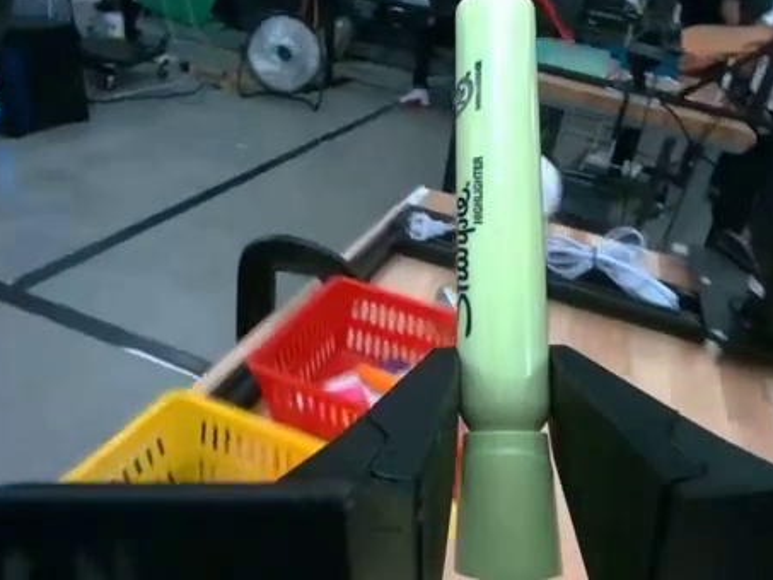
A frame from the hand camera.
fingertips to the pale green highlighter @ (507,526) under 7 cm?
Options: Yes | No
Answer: Yes
